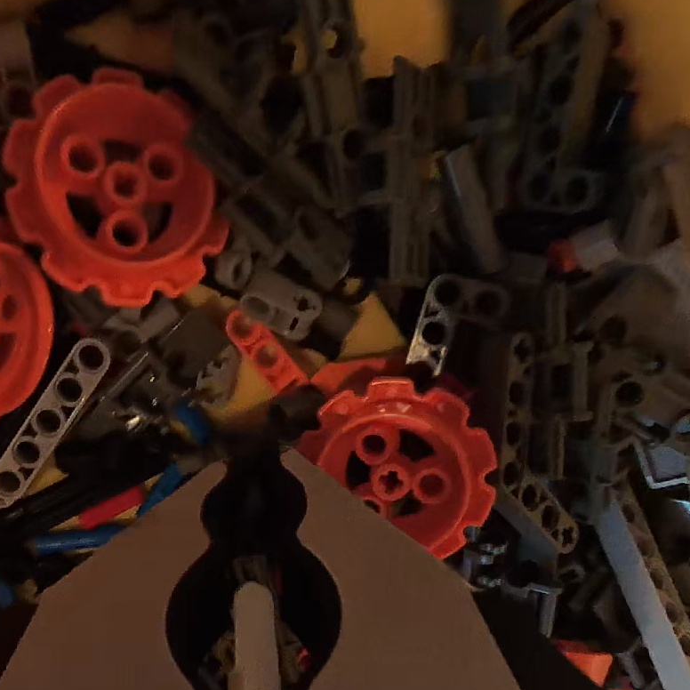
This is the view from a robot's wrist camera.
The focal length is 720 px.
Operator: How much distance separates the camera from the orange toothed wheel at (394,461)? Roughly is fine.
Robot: About 15 cm.
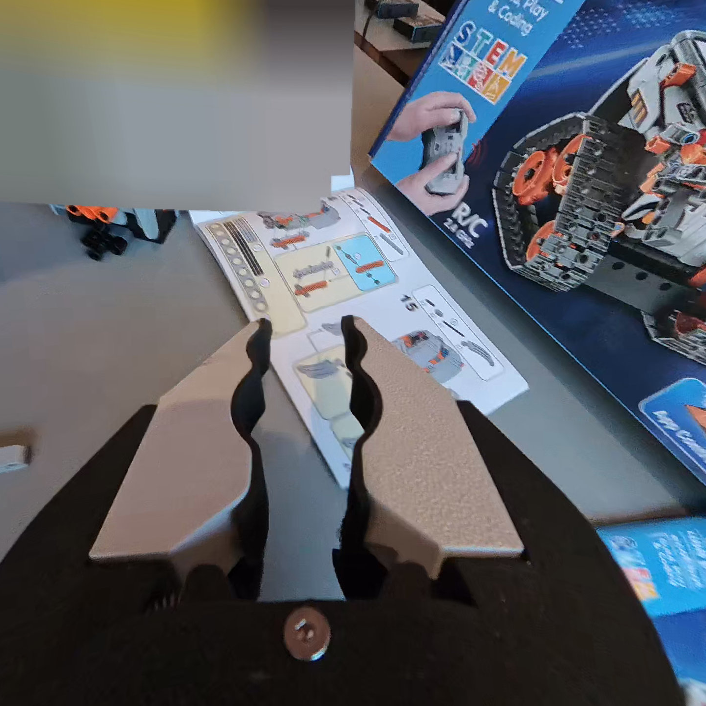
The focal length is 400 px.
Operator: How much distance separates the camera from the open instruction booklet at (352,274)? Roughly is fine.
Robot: About 25 cm.
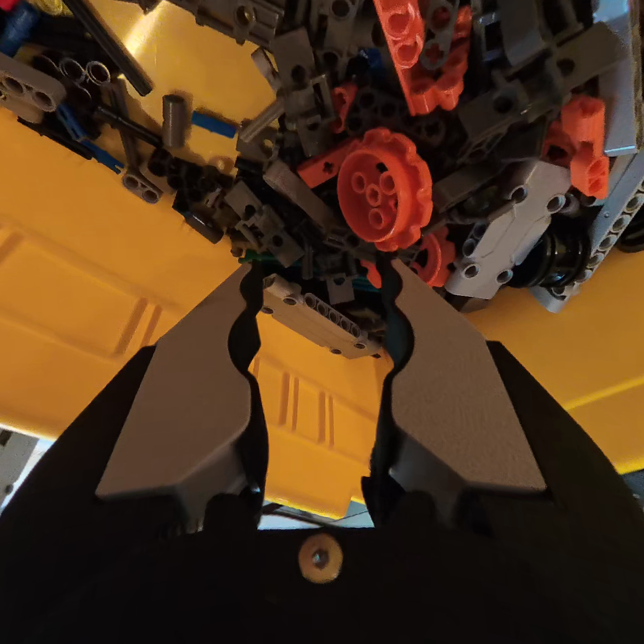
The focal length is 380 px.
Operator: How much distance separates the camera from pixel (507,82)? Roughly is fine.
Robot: About 10 cm.
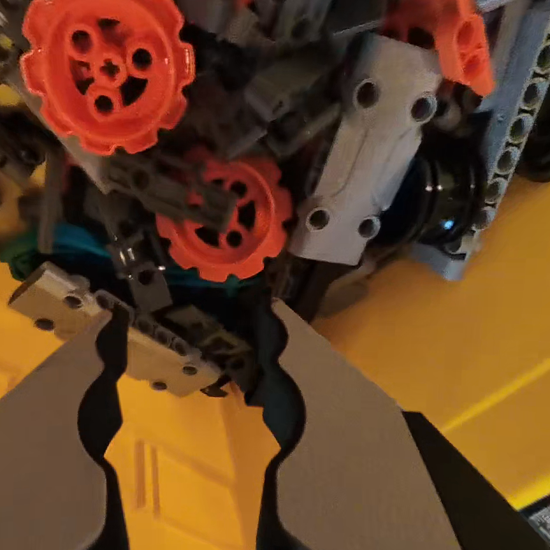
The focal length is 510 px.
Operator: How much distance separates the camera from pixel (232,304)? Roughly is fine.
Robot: About 18 cm.
